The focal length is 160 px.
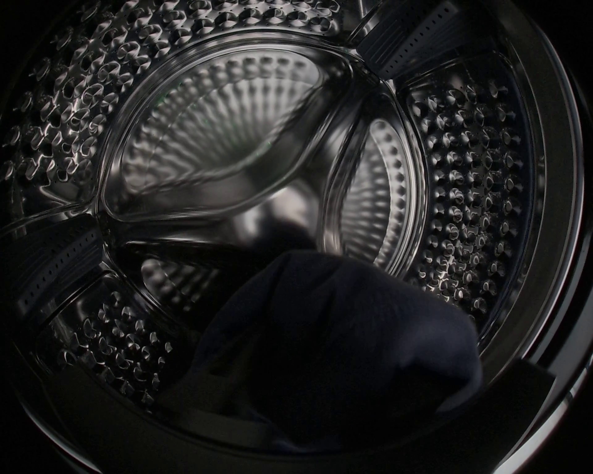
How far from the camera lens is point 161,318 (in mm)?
183

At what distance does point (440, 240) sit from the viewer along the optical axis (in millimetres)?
209

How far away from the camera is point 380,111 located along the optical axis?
0.586ft

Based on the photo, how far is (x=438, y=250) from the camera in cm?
21.1

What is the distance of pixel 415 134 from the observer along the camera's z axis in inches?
7.33

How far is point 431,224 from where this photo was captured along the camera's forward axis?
22.2 cm

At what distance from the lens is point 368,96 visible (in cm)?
16.2
